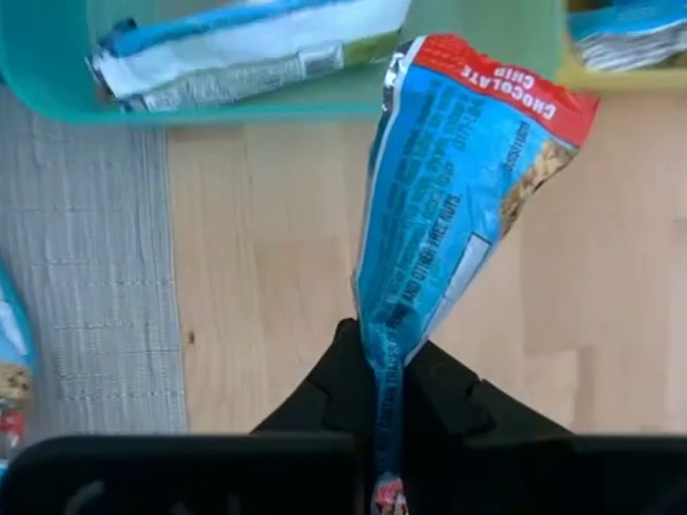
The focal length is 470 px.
depth from camera for point [264, 39]
[A] 0.185 m
[B] 0.090 m
Answer:
A
From the camera, how far is point [88, 79]?
[A] 0.352 m
[B] 0.191 m
Answer:
B
How far into the scene is point [251, 406], counting from the camera?
[A] 0.227 m
[B] 0.368 m
Answer:
A
Estimate the true distance between point [88, 79] and point [251, 406].
[A] 0.085 m
[B] 0.627 m
[C] 0.322 m
[D] 0.165 m
Answer:
D
